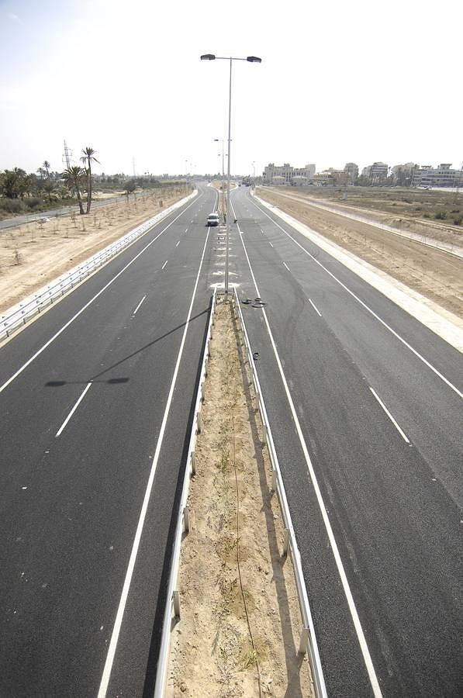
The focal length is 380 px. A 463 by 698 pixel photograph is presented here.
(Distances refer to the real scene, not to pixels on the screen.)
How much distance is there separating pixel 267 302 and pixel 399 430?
1220cm

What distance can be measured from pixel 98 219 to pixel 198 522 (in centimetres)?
5550

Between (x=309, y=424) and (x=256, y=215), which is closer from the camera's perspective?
(x=309, y=424)

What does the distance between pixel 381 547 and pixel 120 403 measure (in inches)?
330

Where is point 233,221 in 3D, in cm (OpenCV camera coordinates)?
(22, -1824, 5481)

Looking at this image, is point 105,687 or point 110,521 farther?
point 110,521

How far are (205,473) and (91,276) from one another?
2179cm

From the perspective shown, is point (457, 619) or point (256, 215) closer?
point (457, 619)

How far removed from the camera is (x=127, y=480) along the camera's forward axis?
371 inches

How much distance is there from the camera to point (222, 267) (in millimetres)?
29891

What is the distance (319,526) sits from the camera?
8.30m

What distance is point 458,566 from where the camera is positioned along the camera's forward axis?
7.55 meters

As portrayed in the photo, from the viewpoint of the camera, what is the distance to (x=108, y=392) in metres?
13.0

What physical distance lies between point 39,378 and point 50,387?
2.93ft

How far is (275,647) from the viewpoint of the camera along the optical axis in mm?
6094

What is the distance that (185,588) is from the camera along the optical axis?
22.9 feet

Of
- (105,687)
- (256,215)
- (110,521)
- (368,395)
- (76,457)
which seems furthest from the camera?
(256,215)

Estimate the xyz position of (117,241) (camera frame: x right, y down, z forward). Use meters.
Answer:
(-11.16, -10.51, 37.53)

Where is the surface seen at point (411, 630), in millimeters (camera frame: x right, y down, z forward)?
(3024, 4739, 6445)

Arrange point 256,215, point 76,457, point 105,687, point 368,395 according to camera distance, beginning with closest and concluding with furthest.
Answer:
point 105,687
point 76,457
point 368,395
point 256,215

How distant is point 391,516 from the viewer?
8.61 metres

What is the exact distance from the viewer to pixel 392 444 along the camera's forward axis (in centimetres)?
1078

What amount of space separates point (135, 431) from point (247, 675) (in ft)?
21.7
